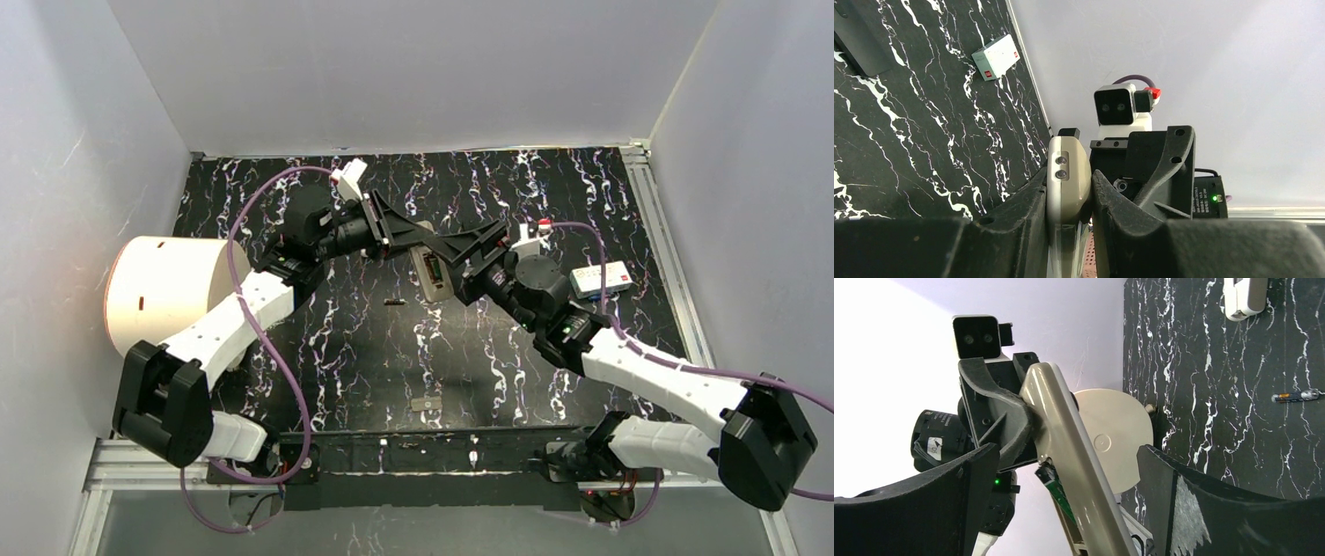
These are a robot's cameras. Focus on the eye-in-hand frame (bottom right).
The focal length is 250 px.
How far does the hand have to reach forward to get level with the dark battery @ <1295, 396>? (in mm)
102 mm
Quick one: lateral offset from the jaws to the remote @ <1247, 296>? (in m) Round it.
Right 0.22 m
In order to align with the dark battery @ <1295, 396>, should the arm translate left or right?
Right
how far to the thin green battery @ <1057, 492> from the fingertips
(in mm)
26 mm
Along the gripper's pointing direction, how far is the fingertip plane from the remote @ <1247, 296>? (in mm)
227 mm
